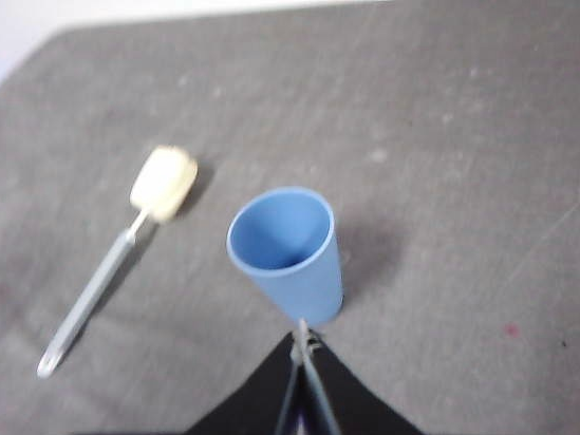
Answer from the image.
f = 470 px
### Does the extended centerline of the gripper come within 0.03 m of the cup near (288, 254)? Reply YES or NO.
NO

### Please report the left/right offset of the brush near (114, 265) from the gripper.
That's 0.200 m to the left.

### how far ahead along the gripper direction is the cup near (288, 254)
0.272 m along the approach axis.

### Along the gripper's pointing direction, how far is the fingertip plane from the brush near (114, 265)?
It's 0.357 m.

